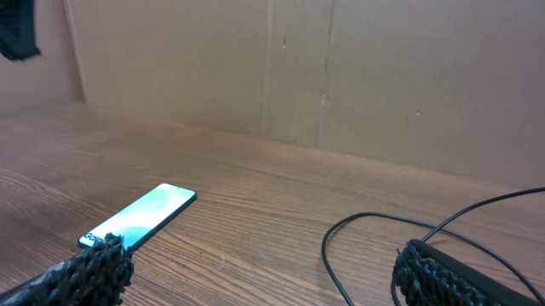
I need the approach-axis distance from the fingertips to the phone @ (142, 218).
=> 24.1 centimetres.
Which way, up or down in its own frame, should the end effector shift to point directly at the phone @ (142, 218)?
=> Down.
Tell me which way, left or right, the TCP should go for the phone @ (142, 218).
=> Left.
